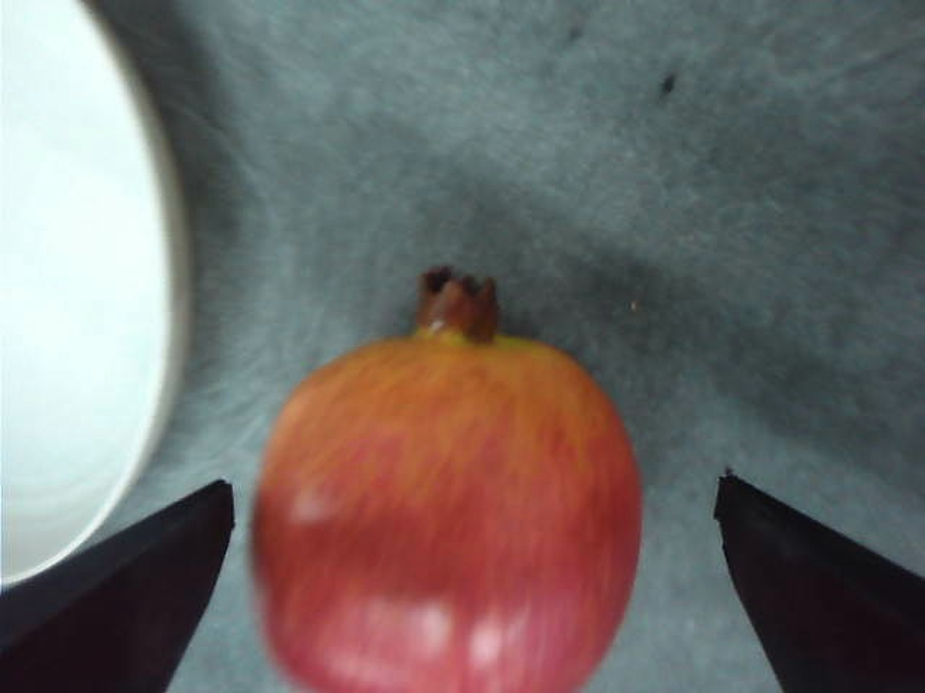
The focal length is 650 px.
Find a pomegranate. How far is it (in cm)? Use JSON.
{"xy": [448, 511], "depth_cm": 9.9}
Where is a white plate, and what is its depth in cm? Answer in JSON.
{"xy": [94, 259], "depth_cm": 19.2}
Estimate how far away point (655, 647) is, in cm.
16.7
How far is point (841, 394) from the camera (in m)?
0.14
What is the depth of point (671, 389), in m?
0.15
